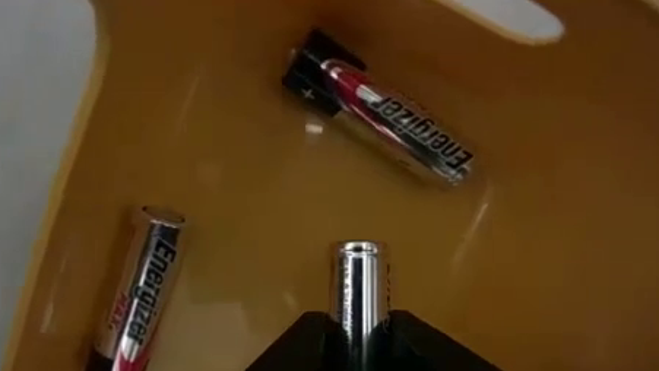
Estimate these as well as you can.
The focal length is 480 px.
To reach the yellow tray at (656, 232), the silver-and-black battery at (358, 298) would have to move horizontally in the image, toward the right.
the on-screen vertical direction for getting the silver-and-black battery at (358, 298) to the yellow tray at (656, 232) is up
